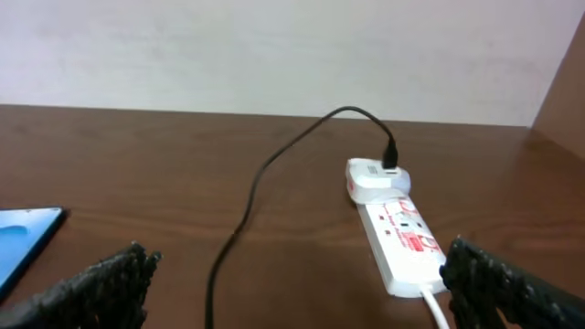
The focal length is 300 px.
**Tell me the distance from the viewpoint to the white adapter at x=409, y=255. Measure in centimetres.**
27.9cm

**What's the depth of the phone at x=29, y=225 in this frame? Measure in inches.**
12.3in

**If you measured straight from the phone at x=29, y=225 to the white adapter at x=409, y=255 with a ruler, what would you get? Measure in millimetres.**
391mm

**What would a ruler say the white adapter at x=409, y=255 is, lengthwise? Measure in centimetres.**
14.9cm

